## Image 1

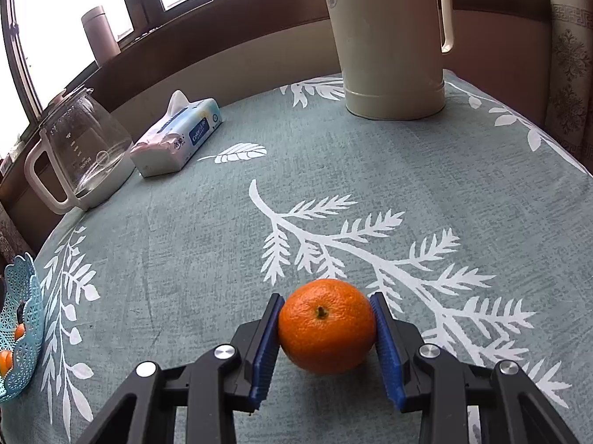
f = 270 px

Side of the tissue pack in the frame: left.
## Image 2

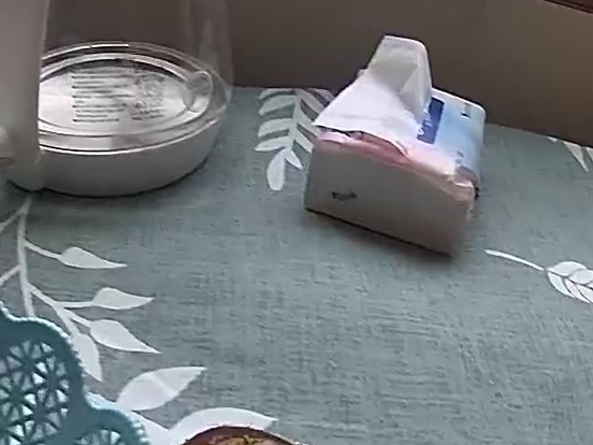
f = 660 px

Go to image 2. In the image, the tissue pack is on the right.
